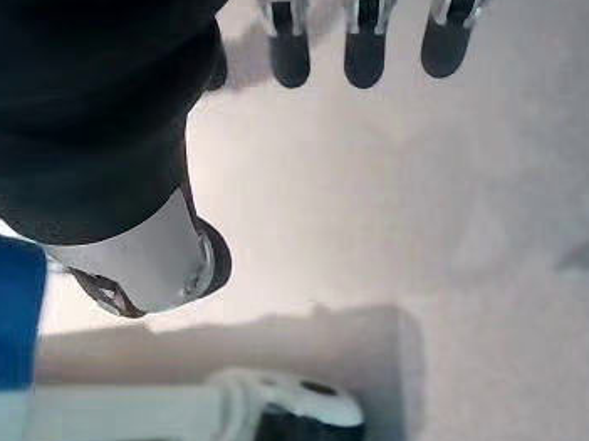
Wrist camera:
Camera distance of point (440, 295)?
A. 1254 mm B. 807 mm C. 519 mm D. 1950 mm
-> C
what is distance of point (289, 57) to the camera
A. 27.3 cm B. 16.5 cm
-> B
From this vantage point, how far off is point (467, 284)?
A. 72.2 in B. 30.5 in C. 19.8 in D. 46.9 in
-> C
